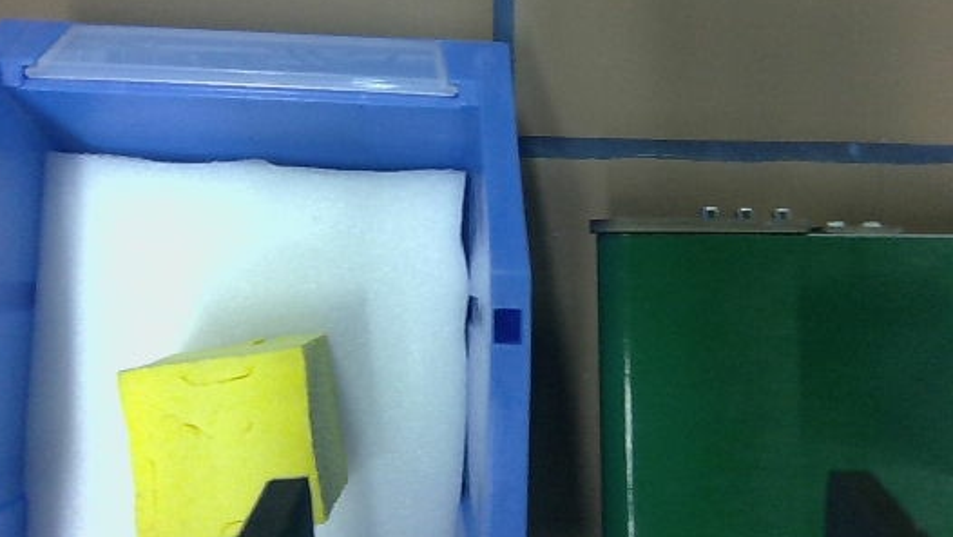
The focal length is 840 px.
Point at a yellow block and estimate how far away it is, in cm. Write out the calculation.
Position in the image: (225, 419)
Opposite edges: (131, 455), (338, 427)
Size in the image = √((338 − 131)² + (455 − 427)²) = 209 px
Real size ≈ 7.1 cm
Depth = focal length × real size ÷ size in the image = 840 × 7.1 ÷ 209 = 28.5 cm
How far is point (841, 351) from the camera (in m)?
0.315
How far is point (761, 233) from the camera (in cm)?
31.7
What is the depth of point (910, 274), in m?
0.320
